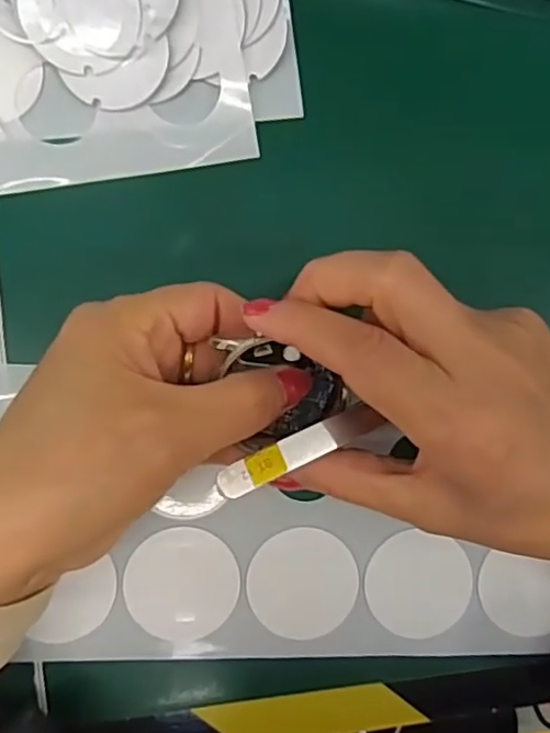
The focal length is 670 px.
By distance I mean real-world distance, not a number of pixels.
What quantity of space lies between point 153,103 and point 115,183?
1.28 inches

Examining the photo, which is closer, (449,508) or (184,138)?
(449,508)

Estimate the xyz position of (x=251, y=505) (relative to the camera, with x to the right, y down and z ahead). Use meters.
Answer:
(-0.008, 0.055, 0.257)

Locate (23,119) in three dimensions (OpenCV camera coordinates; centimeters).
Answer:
(-9.0, -8.8, 26.0)

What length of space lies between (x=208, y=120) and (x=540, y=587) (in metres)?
0.22

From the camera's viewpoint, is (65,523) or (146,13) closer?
(65,523)

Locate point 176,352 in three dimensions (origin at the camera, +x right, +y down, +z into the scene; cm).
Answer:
(-3.1, -0.3, 21.8)

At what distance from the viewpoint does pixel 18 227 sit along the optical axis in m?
0.26

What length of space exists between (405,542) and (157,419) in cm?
12.1

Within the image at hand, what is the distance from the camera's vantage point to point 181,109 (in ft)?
0.86

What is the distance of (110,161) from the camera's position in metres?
0.26

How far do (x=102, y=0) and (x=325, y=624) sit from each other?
0.24 m

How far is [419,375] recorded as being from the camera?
188mm

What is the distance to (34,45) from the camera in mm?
253

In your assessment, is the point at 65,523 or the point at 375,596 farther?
the point at 375,596

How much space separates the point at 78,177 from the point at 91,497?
13.0cm

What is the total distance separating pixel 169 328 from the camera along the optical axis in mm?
213

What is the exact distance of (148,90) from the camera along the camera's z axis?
26.0 cm

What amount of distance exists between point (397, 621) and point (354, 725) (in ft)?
0.15

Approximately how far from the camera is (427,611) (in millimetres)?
257

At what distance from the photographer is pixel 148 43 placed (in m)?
0.26
